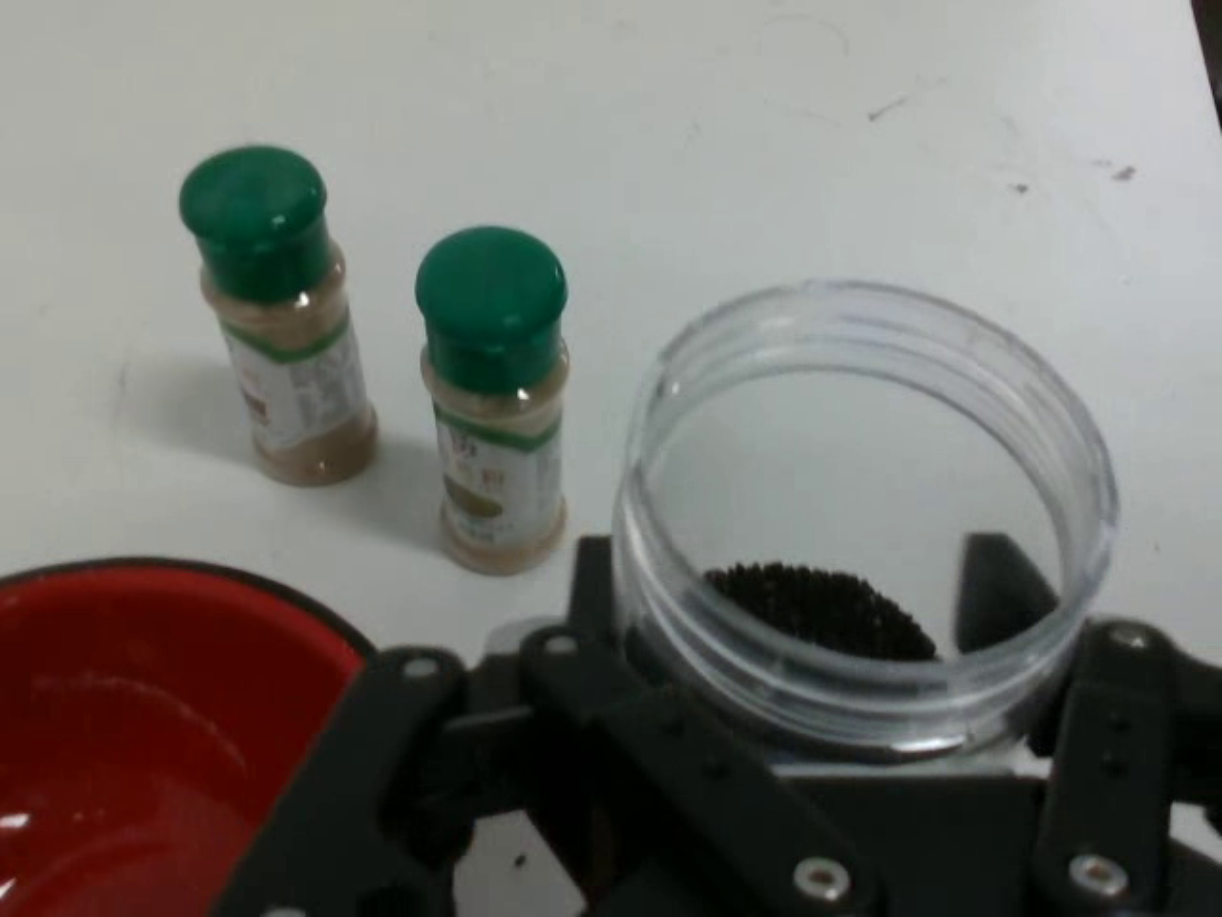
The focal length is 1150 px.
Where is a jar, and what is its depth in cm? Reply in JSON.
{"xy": [252, 201], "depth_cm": 29.1}
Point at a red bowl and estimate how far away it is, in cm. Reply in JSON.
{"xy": [167, 688], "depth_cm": 27.9}
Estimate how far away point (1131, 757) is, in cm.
11.2
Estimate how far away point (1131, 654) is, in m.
0.143
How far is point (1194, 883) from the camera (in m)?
0.102
